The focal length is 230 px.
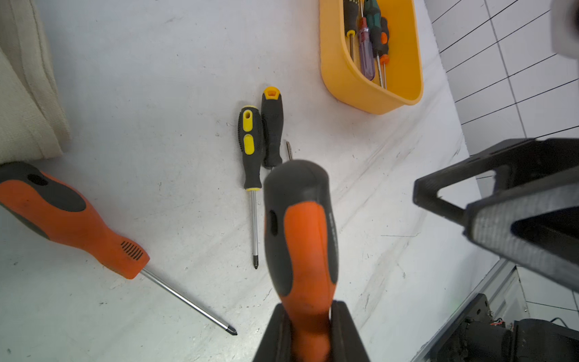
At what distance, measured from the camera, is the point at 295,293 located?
6.4 centimetres

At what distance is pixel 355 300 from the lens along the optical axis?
28.7 cm

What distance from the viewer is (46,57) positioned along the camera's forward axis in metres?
0.171

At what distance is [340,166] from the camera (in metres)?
0.313

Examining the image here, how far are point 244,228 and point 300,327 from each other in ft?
0.575

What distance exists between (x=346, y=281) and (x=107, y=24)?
0.347 metres

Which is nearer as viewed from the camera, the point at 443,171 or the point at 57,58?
the point at 443,171

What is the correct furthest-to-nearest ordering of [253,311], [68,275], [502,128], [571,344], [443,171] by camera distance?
1. [502,128]
2. [571,344]
3. [253,311]
4. [68,275]
5. [443,171]

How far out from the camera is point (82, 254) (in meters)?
0.178

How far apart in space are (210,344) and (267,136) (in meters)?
0.189

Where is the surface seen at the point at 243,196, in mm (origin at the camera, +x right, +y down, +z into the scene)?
(-46, 15, 241)

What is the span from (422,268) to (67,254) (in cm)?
42.9

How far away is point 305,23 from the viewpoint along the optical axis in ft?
1.071

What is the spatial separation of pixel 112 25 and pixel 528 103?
71.8 cm

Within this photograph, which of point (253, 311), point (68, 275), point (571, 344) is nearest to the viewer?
point (68, 275)

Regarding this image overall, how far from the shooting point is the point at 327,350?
0.065m

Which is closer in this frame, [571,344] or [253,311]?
[253,311]

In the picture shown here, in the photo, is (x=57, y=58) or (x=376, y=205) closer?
(x=57, y=58)

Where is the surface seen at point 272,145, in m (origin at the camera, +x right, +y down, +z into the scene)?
(-0.017, -0.035, 0.245)

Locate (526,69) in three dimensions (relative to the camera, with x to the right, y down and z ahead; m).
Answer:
(0.506, -0.224, 0.453)

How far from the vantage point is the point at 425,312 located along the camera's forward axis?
0.348m

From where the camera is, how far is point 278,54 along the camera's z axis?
294mm

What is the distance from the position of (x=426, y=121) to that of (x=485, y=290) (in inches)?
13.44
